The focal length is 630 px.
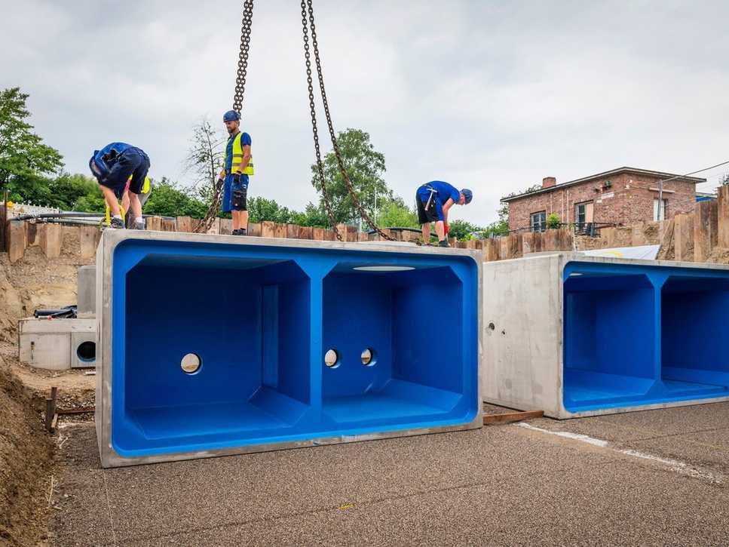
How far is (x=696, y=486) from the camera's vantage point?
4532 millimetres

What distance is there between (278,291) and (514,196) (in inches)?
1432

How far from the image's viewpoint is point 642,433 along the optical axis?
6.42m

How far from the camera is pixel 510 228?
43.0 metres

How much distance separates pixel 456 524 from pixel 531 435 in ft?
9.15

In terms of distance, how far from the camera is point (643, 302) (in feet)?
26.6

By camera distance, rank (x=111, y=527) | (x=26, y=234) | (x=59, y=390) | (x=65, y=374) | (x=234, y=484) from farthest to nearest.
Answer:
(x=26, y=234) → (x=65, y=374) → (x=59, y=390) → (x=234, y=484) → (x=111, y=527)

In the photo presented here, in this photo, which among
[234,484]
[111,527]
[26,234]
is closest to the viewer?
[111,527]

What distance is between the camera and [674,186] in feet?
110

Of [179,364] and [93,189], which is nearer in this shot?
[179,364]

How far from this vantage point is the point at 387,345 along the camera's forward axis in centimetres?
822

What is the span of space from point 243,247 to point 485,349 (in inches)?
168

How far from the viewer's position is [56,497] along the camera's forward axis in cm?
414

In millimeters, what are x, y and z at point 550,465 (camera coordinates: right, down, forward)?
(1493, 1537, 5064)

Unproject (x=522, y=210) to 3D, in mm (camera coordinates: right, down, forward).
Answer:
(10329, -4089, 41159)

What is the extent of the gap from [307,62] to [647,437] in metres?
5.74

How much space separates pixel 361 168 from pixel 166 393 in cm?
4819

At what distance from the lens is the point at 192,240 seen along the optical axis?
506cm

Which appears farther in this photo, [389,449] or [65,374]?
[65,374]

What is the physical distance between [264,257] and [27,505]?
265cm

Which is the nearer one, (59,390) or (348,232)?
(59,390)

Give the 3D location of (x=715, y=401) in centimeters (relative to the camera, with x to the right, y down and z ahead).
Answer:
(468, 171, 848)

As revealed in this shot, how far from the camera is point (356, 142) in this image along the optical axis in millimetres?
54061
